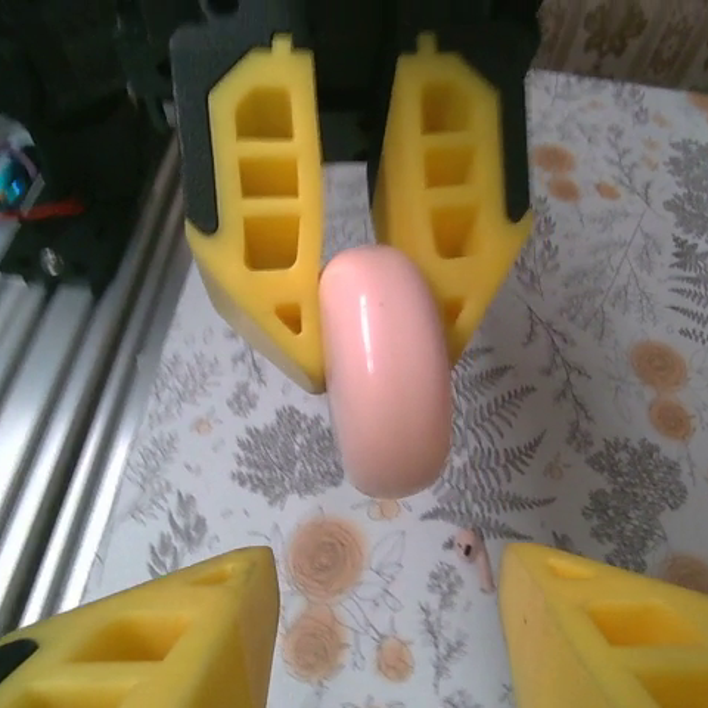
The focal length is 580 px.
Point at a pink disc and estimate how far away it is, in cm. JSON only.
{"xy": [384, 368], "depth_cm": 9.5}
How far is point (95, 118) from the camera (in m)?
0.358
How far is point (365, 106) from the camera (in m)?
0.150
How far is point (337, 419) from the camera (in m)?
0.103
